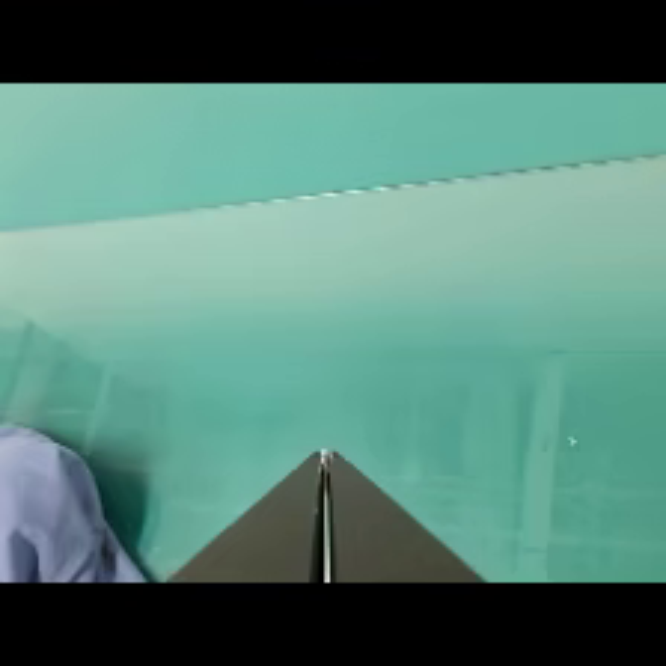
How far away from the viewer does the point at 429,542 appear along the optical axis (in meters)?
0.116

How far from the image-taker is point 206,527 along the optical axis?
0.579 m

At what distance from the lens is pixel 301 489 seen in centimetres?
14.3

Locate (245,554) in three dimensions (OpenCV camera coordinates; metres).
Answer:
(-0.007, 0.030, 0.112)

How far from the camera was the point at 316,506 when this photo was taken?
13.4 centimetres

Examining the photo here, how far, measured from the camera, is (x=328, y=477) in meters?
0.153

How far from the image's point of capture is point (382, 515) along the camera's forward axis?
13.0 cm

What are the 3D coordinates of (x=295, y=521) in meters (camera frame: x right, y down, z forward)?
(0.001, 0.028, 0.126)

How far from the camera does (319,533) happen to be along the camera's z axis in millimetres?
127

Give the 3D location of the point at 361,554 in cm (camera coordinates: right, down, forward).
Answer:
(1.3, 3.3, 12.2)

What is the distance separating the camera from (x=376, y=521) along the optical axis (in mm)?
127

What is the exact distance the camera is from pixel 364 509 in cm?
13.3
